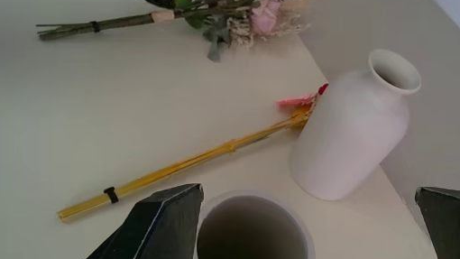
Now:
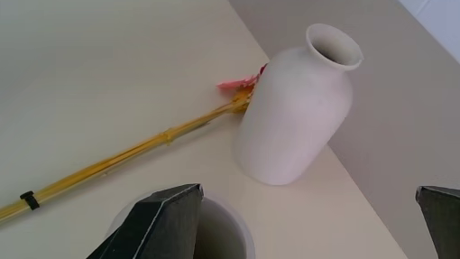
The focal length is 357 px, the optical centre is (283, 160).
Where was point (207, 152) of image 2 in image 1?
[264, 163]
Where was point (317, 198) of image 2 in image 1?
[366, 216]
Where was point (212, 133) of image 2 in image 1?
[270, 146]
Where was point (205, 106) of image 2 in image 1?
[265, 121]
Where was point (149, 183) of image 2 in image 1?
[211, 188]
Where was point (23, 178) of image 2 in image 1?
[105, 174]
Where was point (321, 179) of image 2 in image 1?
[371, 197]
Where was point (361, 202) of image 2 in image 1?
[410, 224]
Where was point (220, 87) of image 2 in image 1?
[279, 104]
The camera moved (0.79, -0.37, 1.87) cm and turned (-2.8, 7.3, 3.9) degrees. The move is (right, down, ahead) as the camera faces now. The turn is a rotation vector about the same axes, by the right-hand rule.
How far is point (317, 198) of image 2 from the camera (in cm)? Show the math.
In image 1: (366, 216)
Lens distortion: small
With the camera's turn undone = (366, 216) rotated by (2.8, -7.3, -3.9) degrees = (322, 193)
Parallax in x = 322 - 317 = 5 px, too small to triangulate
Depth by eye ≈ 38.1 cm
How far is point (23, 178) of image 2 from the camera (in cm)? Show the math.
In image 1: (105, 174)
Lens distortion: too large to triangulate
Depth by eye ≈ 26.7 cm
